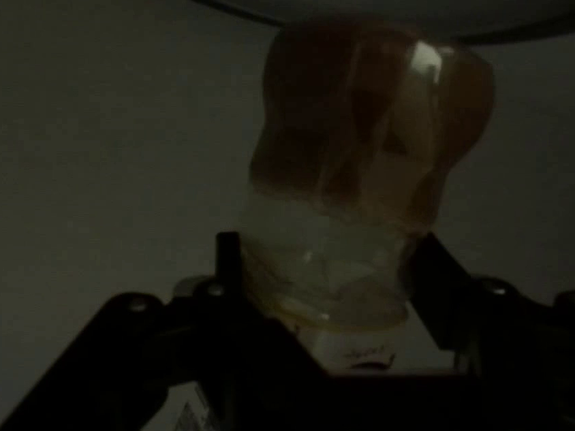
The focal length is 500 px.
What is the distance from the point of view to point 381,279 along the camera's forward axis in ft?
0.482

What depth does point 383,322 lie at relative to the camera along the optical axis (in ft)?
0.476

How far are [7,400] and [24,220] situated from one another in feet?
0.429

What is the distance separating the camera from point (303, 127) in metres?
0.149

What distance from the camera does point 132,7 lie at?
12.79 inches

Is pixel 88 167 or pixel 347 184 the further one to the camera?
pixel 88 167

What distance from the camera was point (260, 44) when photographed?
34.0 cm

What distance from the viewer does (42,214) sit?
13.02 inches

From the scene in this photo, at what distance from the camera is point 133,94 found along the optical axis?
0.332 m

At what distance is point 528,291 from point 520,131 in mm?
125

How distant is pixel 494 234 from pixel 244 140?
20.7 centimetres

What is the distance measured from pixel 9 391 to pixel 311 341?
300 millimetres

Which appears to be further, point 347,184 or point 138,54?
point 138,54

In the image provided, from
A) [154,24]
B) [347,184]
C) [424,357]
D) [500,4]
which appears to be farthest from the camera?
[424,357]

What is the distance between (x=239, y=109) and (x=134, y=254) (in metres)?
0.126

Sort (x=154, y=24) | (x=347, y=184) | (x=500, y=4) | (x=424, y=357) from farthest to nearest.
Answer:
(x=424, y=357) > (x=154, y=24) > (x=500, y=4) > (x=347, y=184)

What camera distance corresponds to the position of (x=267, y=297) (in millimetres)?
145

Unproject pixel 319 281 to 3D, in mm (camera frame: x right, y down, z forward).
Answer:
(9, 19, 144)

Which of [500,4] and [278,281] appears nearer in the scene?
[278,281]

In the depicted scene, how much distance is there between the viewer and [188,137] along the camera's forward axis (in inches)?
13.43

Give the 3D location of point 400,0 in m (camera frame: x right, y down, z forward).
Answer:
(0.055, -0.106, 0.252)

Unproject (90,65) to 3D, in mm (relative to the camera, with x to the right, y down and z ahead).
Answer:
(-133, -102, 325)

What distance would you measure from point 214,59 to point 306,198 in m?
0.225
